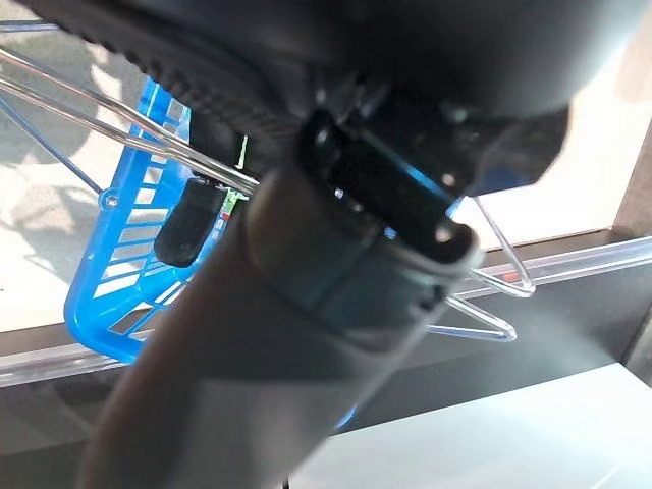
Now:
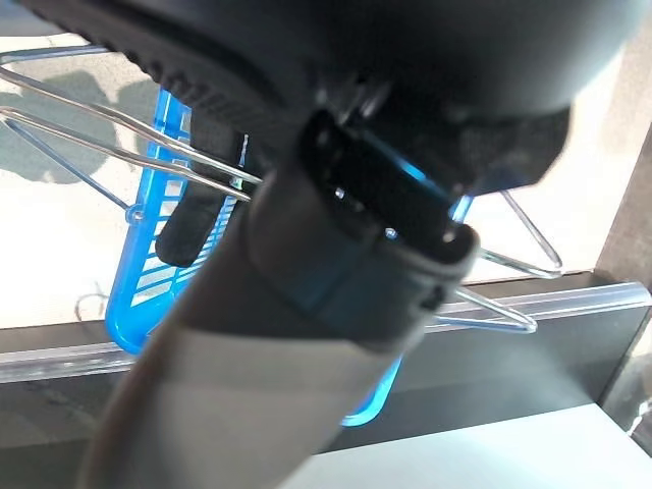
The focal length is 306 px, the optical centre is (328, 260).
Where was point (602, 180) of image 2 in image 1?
[620, 130]
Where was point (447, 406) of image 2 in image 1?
[468, 377]
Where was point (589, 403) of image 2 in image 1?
[611, 363]
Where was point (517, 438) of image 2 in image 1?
[540, 404]
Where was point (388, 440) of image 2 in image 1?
[409, 414]
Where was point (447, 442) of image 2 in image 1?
[470, 412]
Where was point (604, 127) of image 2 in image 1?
[621, 72]
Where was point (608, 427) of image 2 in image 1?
[632, 386]
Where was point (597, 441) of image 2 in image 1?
[622, 401]
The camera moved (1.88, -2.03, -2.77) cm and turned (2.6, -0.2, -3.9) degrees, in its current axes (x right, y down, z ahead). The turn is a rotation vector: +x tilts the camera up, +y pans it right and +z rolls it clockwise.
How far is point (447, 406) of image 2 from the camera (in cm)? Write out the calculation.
In image 1: (468, 377)
Lens distortion: small
Without the rotation = (468, 377) rotated by (-2.6, 0.2, 3.9) degrees = (463, 403)
Parallax in x = 463 - 447 = 16 px
Pixels from centre = 463 - 328 = 135 px
Depth = (focal length * move right - pixels from centre * move ahead) / parallax = (306 * 1.88 - 135 * (-2.77)) / 16 = (575.28 - (-373.95)) / 16 = 949.23 / 16 = 59.3 cm
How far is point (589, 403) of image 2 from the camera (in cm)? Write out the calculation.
In image 1: (611, 363)
Lens distortion: small
Without the rotation = (611, 363) rotated by (-2.6, 0.2, 3.9) degrees = (610, 399)
Parallax in x = 610 - 589 = 21 px
Pixels from centre = 610 - 328 = 282 px
Depth = (focal length * move right - pixels from centre * move ahead) / parallax = (306 * 1.88 - 282 * (-2.77)) / 21 = (575.28 - (-781.14)) / 21 = 1356.42 / 21 = 64.6 cm
